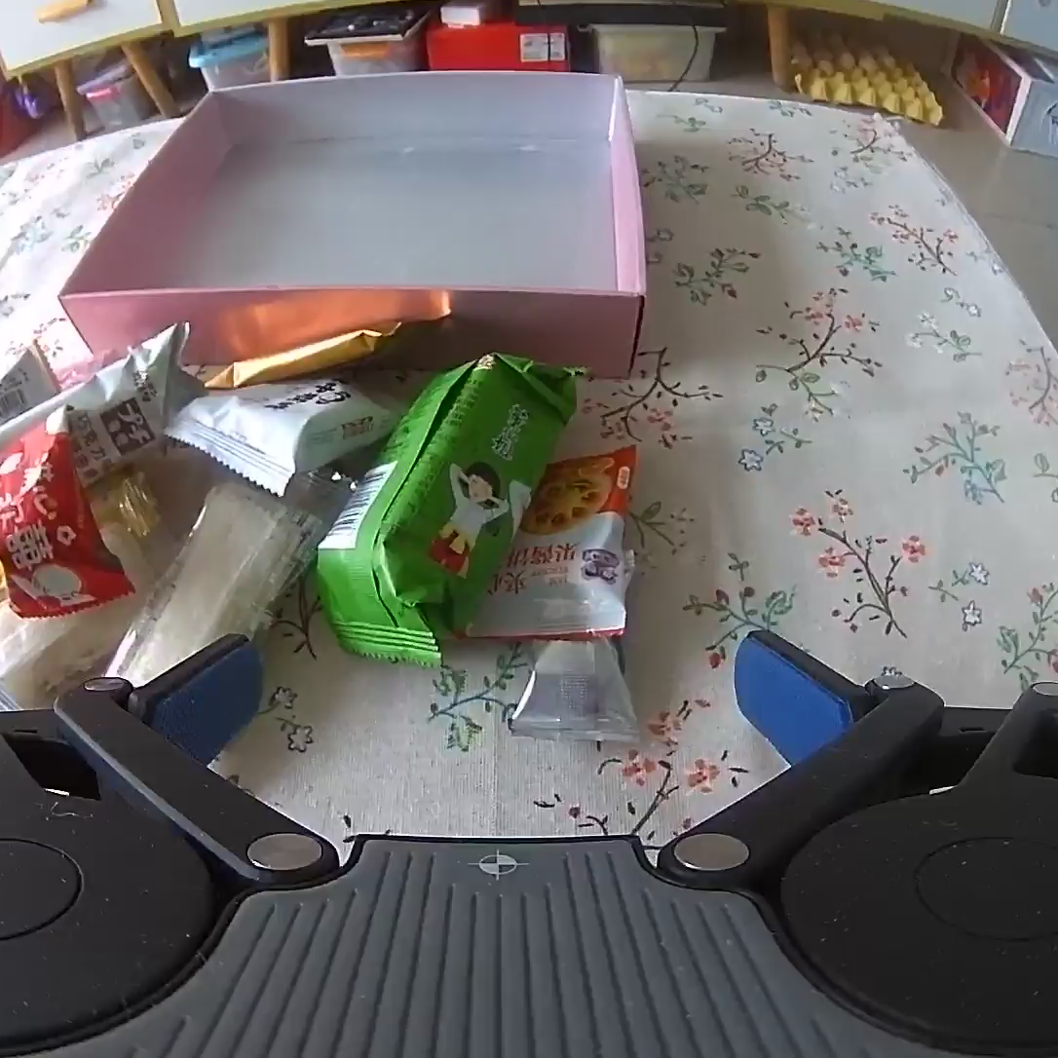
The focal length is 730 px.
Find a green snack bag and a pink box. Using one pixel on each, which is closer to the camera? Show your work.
Green snack bag: at (409, 558), depth ≈ 19.7 cm
Pink box: at (474, 203), depth ≈ 37.1 cm
Comparison: 19.7 < 37.1
Closer to the camera: green snack bag
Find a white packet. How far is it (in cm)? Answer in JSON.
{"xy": [280, 431], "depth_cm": 22.6}
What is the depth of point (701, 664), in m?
0.221
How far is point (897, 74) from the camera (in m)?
1.078
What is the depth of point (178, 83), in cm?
114.0
